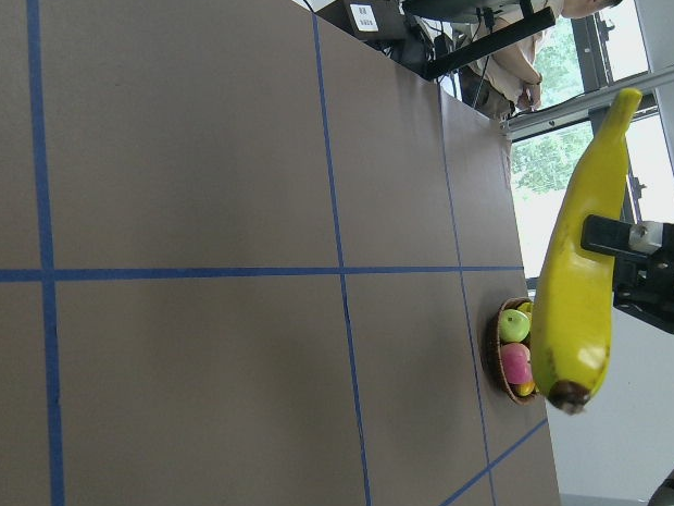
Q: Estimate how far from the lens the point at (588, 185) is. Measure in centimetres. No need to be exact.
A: 35
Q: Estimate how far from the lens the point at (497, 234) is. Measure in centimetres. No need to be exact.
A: 123
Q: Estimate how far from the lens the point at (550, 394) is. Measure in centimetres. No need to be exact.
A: 32
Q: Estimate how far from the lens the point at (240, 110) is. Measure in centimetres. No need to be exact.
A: 62
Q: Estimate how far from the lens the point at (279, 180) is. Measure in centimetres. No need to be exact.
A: 65
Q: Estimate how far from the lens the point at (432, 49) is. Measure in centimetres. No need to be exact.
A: 126
